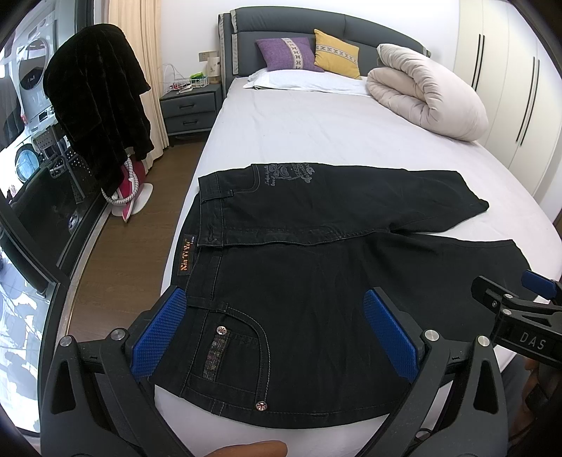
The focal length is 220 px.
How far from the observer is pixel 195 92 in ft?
4.208

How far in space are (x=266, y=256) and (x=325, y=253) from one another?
8.2 centimetres

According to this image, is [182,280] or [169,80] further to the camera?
[169,80]

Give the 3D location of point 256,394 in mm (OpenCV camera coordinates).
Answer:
(-20, 158, 167)

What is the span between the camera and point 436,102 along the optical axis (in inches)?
27.05

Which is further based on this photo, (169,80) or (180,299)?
(169,80)

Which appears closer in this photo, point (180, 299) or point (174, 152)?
point (180, 299)

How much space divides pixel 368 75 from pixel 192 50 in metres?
1.418

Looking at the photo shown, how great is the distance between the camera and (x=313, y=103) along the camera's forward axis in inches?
34.67

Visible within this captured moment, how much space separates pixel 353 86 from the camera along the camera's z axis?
1.196 meters

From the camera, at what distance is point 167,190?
1.193 meters

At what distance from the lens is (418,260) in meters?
0.292

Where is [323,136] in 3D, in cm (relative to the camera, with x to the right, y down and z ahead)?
(14.1, -28.3, 61.1)

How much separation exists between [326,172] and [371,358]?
363 millimetres

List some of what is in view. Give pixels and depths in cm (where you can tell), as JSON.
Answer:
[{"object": "rolled beige duvet", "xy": [432, 94], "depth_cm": 69.4}, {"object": "nightstand", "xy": [187, 109], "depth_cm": 134.3}, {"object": "white bed", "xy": [316, 137], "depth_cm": 60.1}, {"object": "dark coat", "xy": [94, 116]}]

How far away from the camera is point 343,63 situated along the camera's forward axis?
3.952 feet

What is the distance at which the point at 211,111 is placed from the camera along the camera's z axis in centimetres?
139.0

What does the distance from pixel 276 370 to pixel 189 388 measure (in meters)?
0.091
